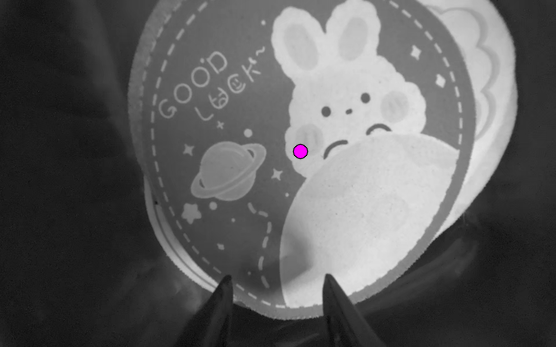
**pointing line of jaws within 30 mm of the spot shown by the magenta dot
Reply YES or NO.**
NO.

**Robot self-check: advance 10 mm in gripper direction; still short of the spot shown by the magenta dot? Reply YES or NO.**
YES.

